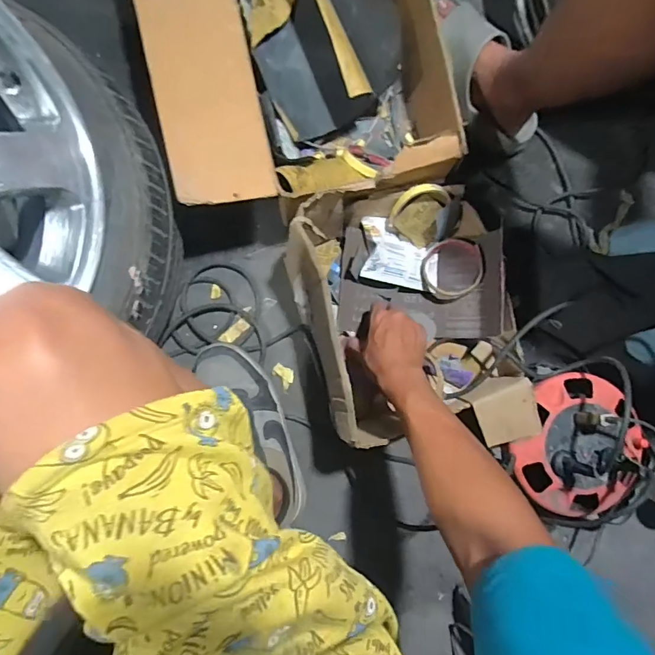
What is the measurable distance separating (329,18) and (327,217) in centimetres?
25.2

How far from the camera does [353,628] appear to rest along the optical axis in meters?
0.341

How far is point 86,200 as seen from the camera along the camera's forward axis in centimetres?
49.3

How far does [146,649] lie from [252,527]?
0.334ft

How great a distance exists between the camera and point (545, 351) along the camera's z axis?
0.720 m

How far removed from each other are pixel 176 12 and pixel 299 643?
67.9cm

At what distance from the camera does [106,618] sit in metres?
0.271

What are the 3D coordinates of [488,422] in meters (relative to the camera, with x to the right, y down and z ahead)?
(0.224, 0.132, 0.622)

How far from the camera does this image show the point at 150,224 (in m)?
0.527

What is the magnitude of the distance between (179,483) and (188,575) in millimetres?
54

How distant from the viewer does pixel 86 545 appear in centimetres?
25.1

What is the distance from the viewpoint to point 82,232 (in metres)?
0.496

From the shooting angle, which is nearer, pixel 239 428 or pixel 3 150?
pixel 239 428

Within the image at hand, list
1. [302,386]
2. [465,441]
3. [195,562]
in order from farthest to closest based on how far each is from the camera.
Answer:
[302,386]
[465,441]
[195,562]

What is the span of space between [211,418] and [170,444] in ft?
0.163

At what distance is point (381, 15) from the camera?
2.083ft

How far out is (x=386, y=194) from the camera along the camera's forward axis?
640mm

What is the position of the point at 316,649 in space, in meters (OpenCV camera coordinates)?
(-0.008, 0.238, 0.326)

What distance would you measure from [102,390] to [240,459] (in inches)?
4.27

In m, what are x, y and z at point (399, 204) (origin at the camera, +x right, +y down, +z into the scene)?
(0.102, -0.174, 0.642)

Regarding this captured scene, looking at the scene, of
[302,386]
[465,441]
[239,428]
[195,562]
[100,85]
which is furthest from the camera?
[302,386]

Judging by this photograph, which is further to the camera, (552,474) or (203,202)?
(552,474)

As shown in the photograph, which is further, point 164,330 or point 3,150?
point 164,330
